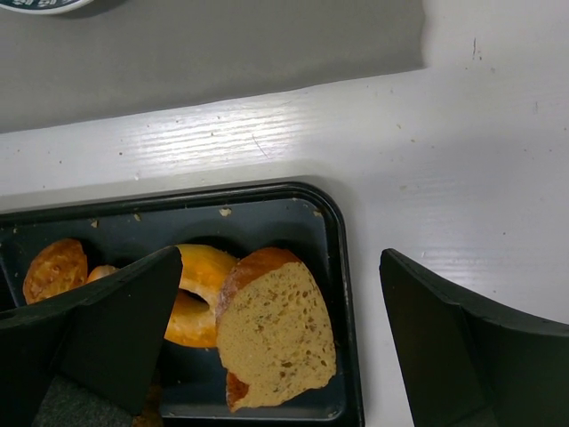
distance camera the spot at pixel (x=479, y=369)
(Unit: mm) Depth: 69 mm.
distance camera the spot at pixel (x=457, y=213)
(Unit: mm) Depth: 251 mm.
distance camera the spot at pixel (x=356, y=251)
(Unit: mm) Depth: 270 mm.
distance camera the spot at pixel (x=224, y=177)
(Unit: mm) Depth: 273 mm.
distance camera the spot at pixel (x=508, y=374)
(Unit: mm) Depth: 60 mm.
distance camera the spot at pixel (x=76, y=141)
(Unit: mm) Depth: 284 mm.
